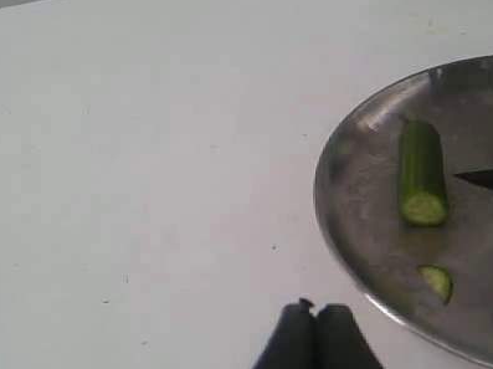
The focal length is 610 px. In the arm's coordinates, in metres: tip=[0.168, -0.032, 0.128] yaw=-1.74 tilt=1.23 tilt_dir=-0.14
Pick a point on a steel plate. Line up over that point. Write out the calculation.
Steel plate: at (348, 138)
Spot straight below the gripper: below the image
Gap right in the image ≈ 0.013 m
Gap up in the image ≈ 0.248 m
Image right, in the arm's axes = (cos(yaw), sin(yaw)) = (cos(-1.74), sin(-1.74)) = (-0.168, -0.986)
Image up, in the arm's axes = (-sin(yaw), cos(yaw)) = (0.986, -0.168)
Move = gap right * image right + gap up * image up = 0.013 * (-0.168, -0.986) + 0.248 * (0.986, -0.168) = (0.242, -0.054) m
New position = tip + move = (0.168, -0.032) + (0.242, -0.054) = (0.410, -0.086) m
Length of the move = sqrt(0.242^2 + (-0.054)^2) = 0.248 m
Lined up before the move (within 0.02 m)? 0.248 >= 0.02, so no
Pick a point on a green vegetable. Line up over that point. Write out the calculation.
Green vegetable: at (424, 172)
Spot straight below the gripper: below the image
Gap right in the image ≈ 0.053 m
Gap up in the image ≈ 0.191 m
Image right, in the arm's axes = (cos(yaw), sin(yaw)) = (cos(-1.74), sin(-1.74)) = (-0.168, -0.986)
Image up, in the arm's axes = (-sin(yaw), cos(yaw)) = (0.986, -0.168)
Move = gap right * image right + gap up * image up = 0.053 * (-0.168, -0.986) + 0.191 * (0.986, -0.168) = (0.179, -0.084) m
New position = tip + move = (0.168, -0.032) + (0.179, -0.084) = (0.347, -0.116) m
Length of the move = sqrt(0.179^2 + (-0.084)^2) = 0.198 m
Lined up before the move (within 0.02 m)? 0.198 >= 0.02, so no
